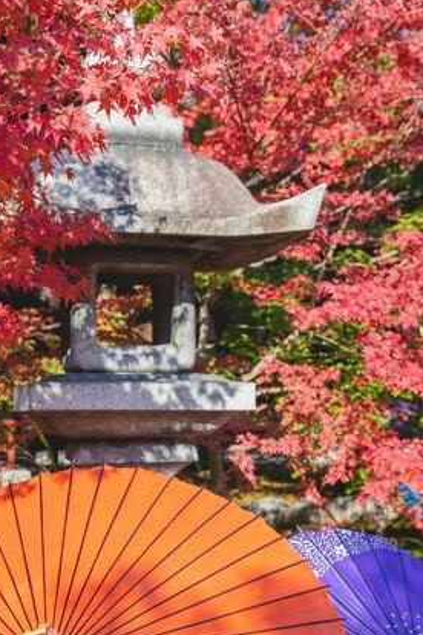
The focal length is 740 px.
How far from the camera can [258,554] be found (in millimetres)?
1982

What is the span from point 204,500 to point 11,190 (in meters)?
1.76

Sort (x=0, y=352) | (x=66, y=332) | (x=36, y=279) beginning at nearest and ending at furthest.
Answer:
(x=36, y=279)
(x=66, y=332)
(x=0, y=352)

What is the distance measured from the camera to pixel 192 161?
4.05 meters

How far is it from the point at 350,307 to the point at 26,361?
9.12ft

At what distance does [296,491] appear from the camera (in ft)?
34.9

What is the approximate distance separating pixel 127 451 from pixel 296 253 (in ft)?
12.2

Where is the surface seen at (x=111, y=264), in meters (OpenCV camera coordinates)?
(-0.54, -0.29, 3.98)

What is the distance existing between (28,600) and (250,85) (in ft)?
17.2

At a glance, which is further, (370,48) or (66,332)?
(370,48)

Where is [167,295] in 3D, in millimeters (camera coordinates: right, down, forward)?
(-256, -130, 4316)

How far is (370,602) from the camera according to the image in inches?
98.2

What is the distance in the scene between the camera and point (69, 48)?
2957mm

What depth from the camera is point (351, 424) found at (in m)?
6.45

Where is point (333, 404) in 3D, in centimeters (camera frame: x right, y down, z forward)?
(118, 84, 725)

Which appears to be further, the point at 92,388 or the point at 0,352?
the point at 0,352

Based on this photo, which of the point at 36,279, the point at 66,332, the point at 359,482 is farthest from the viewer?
the point at 359,482

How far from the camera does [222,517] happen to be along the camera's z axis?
2073mm

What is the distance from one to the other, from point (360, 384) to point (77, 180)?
209 inches

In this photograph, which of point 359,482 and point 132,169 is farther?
point 359,482

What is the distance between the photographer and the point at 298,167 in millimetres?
6933

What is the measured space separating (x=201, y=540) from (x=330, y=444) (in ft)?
15.2

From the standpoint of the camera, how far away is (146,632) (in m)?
1.76
